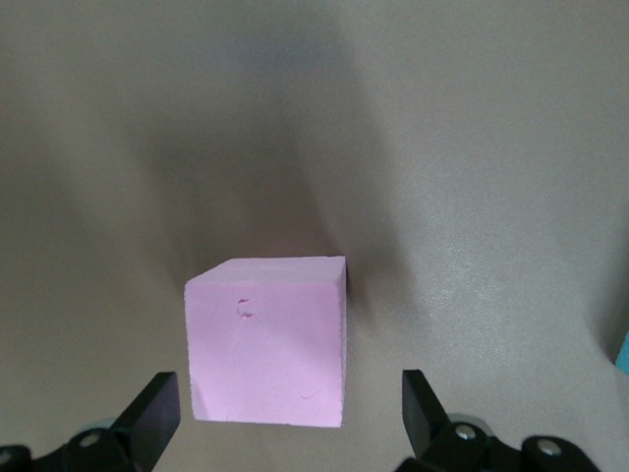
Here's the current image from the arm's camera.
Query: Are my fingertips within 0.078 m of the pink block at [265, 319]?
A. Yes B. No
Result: A. Yes
